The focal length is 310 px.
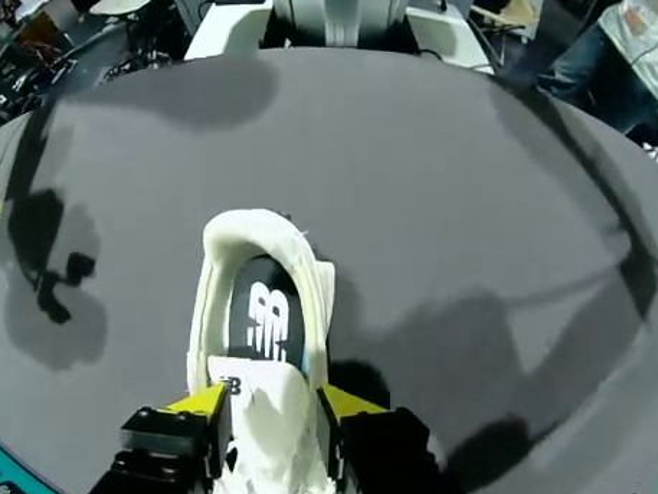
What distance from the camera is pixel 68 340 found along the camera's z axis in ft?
0.751

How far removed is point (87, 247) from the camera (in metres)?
0.261

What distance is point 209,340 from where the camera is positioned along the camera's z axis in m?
0.175

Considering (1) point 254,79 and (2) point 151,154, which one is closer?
(2) point 151,154

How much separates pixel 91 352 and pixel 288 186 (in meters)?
0.265

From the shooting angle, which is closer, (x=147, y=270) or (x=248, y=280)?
(x=248, y=280)

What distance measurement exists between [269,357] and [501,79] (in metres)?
0.455

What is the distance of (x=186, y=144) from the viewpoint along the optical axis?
29.7 centimetres

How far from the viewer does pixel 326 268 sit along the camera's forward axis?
0.252 meters

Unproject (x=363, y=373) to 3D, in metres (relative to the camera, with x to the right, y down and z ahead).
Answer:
(0.030, 0.102, 0.234)

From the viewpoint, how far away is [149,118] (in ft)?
1.020

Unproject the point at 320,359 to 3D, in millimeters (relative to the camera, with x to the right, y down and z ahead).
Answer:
(-4, 61, 160)

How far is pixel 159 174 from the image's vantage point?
28.6cm

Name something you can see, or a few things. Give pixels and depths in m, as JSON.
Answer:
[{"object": "dark insole", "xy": [262, 321], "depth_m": 0.207}, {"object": "raised white tongue", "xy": [265, 427], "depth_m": 0.131}]

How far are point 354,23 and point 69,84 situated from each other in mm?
2180

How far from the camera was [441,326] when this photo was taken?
24.6 centimetres

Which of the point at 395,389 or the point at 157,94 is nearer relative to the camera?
the point at 395,389

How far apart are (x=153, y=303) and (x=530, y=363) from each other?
369mm
